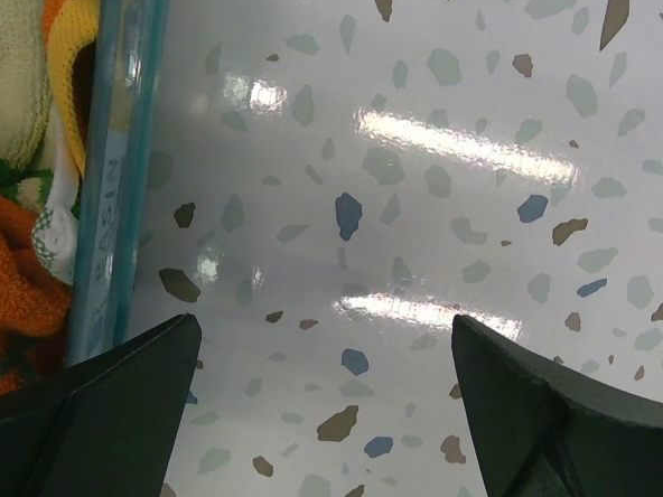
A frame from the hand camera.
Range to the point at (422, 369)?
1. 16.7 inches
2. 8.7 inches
2
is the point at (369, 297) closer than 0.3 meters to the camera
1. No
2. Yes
2
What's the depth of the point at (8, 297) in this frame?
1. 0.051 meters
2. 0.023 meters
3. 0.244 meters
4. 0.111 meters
4
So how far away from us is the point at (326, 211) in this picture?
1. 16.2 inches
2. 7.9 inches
2
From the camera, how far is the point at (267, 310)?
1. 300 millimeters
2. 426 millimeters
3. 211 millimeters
3
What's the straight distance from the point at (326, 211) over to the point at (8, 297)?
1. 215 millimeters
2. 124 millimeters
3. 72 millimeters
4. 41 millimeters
2
